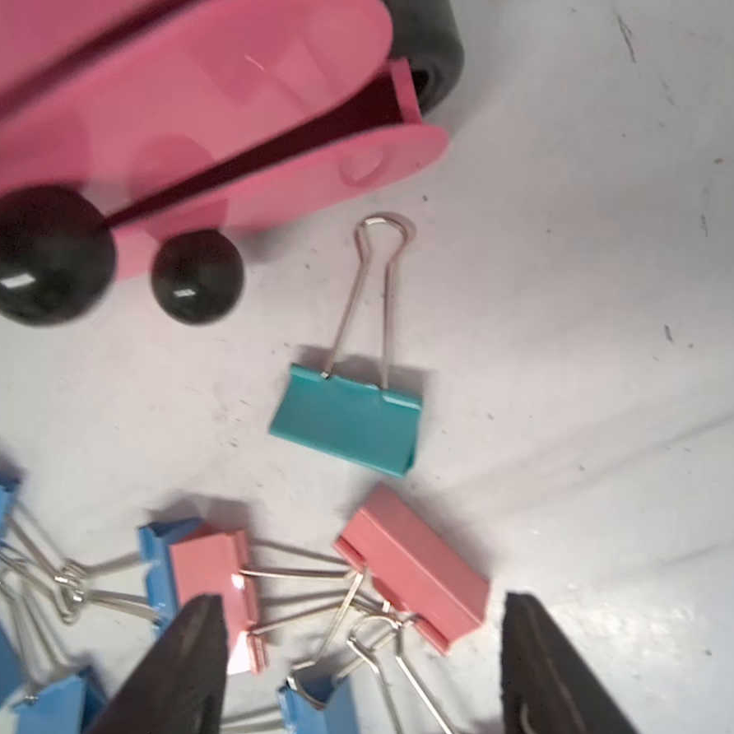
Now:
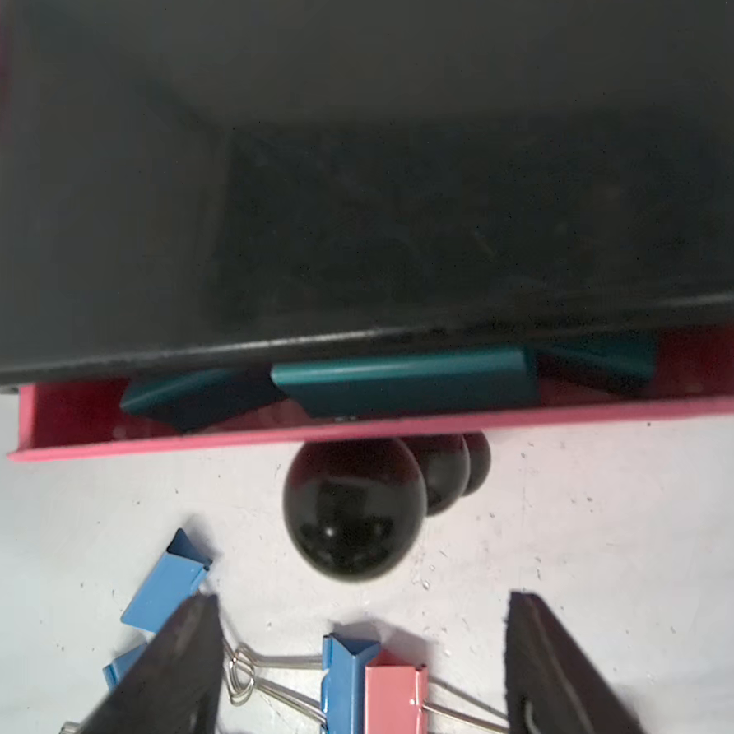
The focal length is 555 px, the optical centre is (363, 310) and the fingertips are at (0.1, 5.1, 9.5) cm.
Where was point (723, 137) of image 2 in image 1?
out of view
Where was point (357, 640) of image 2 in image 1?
[173, 522]
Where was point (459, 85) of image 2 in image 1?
out of view
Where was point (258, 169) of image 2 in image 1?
out of view
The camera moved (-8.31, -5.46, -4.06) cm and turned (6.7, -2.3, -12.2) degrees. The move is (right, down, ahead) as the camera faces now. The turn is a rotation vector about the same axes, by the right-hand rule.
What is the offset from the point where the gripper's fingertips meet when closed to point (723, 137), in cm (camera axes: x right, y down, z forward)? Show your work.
Match in image 1: out of view, so can't triangulate
Depth by eye ~ 8.2 cm
Right of the camera ~ 5.4 cm
Down from the camera ~ -2.4 cm
From the fingertips = (right, down, depth) - fingertips = (5.4, -2.4, 8.2) - (0.1, 5.1, 9.5) = (5.3, -7.5, -1.3) cm
Between the fingers? no
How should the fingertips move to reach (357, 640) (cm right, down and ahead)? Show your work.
Match in image 1: (173, 522)
Lens distortion: small
Corrected for the turn = (173, 522) rotated by (-6.7, 2.3, 12.2) degrees = (140, 551)
Disparity in x = 140 - 357 = -217 px
Pixels from centre = 140 - 363 = -223 px
Depth = (focal length * move right - pixels from centre * move ahead) / disparity = (555 * (-8.31) - (-223) * (-4.06)) / (-217) = (-4612.05 - 905.38) / (-217) = -5517.43 / (-217) = 25.4 cm
Right of the camera ~ -0.2 cm
Down from the camera ~ 14.1 cm
From the fingertips = (right, down, depth) - fingertips = (-0.2, 14.1, 25.4) - (0.1, 5.1, 9.5) = (-0.3, 9.0, 15.9) cm
Between the fingers? no
